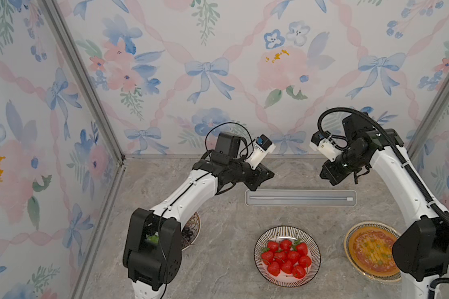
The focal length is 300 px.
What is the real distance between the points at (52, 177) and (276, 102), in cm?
74.2
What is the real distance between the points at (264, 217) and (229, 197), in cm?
15.4
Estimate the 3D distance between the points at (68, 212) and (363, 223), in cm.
94.1
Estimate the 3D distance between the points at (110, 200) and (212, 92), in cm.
55.2
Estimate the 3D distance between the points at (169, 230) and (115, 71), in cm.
70.5
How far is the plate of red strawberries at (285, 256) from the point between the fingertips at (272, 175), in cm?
25.1
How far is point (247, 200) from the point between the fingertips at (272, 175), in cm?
11.7
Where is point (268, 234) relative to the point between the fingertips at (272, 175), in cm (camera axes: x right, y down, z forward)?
-0.9, 18.7, 5.7
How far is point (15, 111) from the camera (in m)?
0.702
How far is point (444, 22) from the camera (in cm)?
86.8
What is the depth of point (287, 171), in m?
1.194
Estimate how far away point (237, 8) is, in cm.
84.8
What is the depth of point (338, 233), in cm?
101.4
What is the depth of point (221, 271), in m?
0.933
